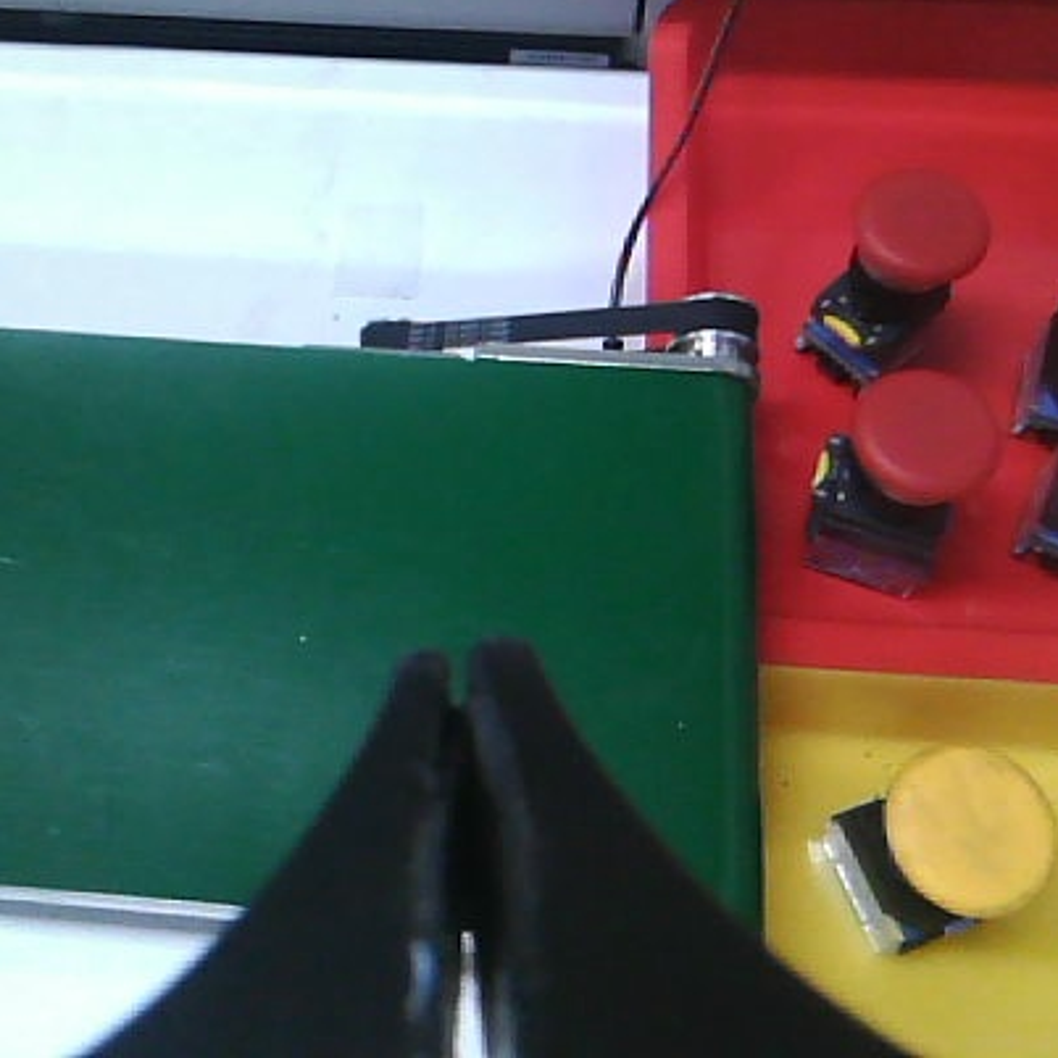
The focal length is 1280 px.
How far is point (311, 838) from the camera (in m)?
0.082
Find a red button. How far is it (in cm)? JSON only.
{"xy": [925, 438], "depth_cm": 33.5}
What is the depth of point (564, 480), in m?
0.346
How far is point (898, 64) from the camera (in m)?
0.483
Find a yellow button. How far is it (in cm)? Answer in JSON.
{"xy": [972, 827], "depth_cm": 29.1}
